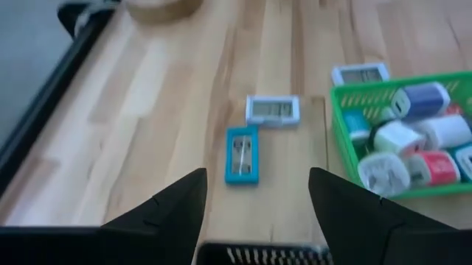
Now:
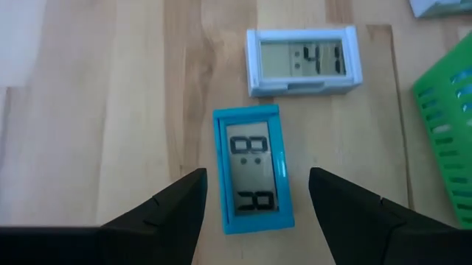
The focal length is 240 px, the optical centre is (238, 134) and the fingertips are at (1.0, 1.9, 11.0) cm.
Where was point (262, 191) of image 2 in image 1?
[245, 164]
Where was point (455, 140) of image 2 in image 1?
[349, 151]
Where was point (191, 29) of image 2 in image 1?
[223, 96]
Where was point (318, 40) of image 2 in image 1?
[281, 102]
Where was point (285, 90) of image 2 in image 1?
[263, 123]
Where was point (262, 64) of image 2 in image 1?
[252, 110]
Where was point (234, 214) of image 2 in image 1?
[230, 172]
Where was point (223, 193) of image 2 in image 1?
[227, 163]
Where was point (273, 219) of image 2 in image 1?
[248, 177]
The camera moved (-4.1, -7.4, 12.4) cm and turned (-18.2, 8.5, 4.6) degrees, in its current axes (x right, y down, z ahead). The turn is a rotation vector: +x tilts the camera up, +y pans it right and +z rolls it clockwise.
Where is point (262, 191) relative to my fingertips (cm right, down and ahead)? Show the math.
Match in image 1: (245, 164)
Lens distortion: small
Without the rotation = (245, 164) rotated by (18.2, -8.5, -4.6) degrees = (208, 88)
Shift in y = 88 - 191 = -103 px
Pixels from centre = 88 - 134 = -46 px
Depth = (focal length · move down - pixels from centre · move ahead) / shift = (240 · (-7.4) - (-46) · 12.4) / (-103) = (-1776 - (-570.4)) / (-103) = -1205.6 / (-103) = 11.7 cm
Right of the camera = (x - centre x) · depth / focal length = (262 - 238) · 11.7 / 240 = 1.2 cm
Down from the camera = (y - centre y) · depth / focal length = (191 - 134) · 11.7 / 240 = 2.8 cm
From the fingertips = (right, down, depth) - fingertips = (1.2, 2.8, 11.7) - (1.0, 1.9, 11.0) = (0.2, 0.9, 0.7) cm
Would closing now pinch that exact spot? maybe
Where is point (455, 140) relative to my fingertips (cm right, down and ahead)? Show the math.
Match in image 1: (349, 151)
Lens distortion: small
Without the rotation = (349, 151) rotated by (18.2, -8.5, -4.6) degrees = (309, 67)
Shift in x = 309 - 455 = -146 px
Pixels from centre = 309 - 238 = 71 px
Depth = (focal length · move right - pixels from centre · move ahead) / shift = (240 · (-4.1) - 71 · 12.4) / (-146) = (-984 - 880.4) / (-146) = -1864.4 / (-146) = 12.8 cm
Right of the camera ≈ 11.8 cm
Down from the camera ≈ 0.3 cm
From the fingertips = (right, down, depth) - fingertips = (11.8, 0.3, 12.8) - (1.0, 1.9, 11.0) = (10.8, -1.6, 1.8) cm
Would closing now pinch that exact spot? no
